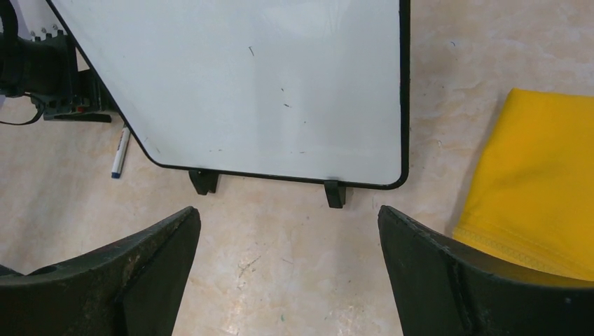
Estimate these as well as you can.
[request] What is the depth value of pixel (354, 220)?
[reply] About 29.0 cm
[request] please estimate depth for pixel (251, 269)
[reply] About 31.3 cm
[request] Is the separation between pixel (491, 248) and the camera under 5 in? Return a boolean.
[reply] False
